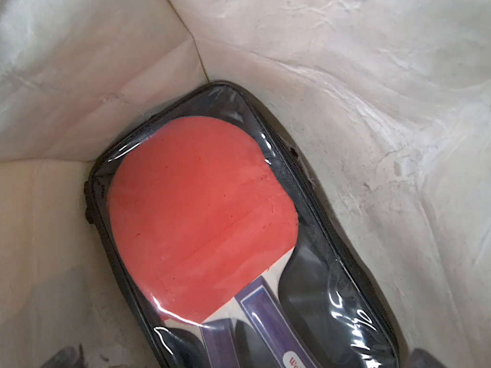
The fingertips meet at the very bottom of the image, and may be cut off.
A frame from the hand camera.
gripper approach offset of the red paddle at (x=203, y=216) - 17 centimeters.
lateral correction for the red paddle at (x=203, y=216) - Left.
